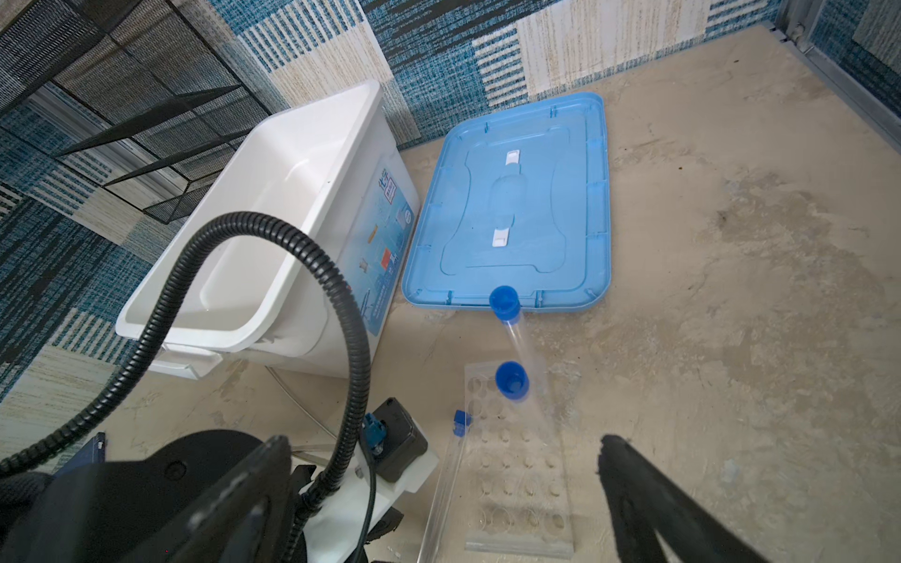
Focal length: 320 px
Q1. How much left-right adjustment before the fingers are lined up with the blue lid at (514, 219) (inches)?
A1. Best guess: 3.7 inches to the right.

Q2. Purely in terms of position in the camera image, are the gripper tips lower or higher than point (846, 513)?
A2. In the camera image, the gripper tips appear higher than point (846, 513).

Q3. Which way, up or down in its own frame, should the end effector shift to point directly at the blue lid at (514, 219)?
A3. In the gripper frame, the vertical direction toward the blue lid at (514, 219) is down.

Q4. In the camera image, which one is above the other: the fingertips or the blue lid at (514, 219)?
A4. In the camera image, the blue lid at (514, 219) is above the fingertips.

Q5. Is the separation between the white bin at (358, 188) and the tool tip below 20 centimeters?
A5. No.

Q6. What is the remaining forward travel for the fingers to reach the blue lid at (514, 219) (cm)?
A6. Approximately 33.3 centimeters.

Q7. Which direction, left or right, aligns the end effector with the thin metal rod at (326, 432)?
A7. That's left.

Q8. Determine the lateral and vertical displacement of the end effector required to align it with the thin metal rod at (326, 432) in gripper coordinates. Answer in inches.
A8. Shift 5.3 inches to the left and 8.9 inches down.

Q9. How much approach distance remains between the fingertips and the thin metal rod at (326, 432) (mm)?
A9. Approximately 192 millimeters.

